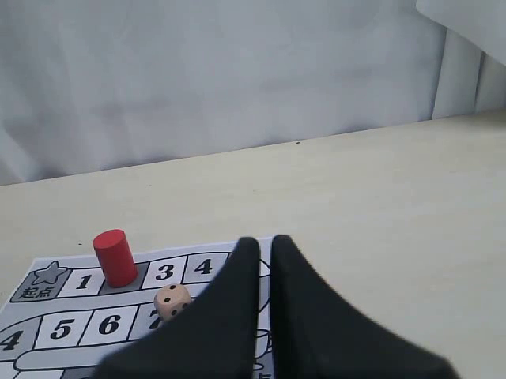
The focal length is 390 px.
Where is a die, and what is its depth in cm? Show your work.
Pixel: (172, 300)
Endpoints: (157, 310), (186, 288)
Apparent size = √((186 - 157)² + (310 - 288)²) = 36 px
Actual size ≈ 3.2 cm
Depth = focal length × actual size / apparent size = 390 × 3.2 / 36 = 34.7 cm
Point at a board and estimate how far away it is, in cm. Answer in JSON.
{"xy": [80, 324], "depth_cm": 38.5}
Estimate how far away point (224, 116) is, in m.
0.711
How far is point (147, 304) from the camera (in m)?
0.397
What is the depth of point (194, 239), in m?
0.487
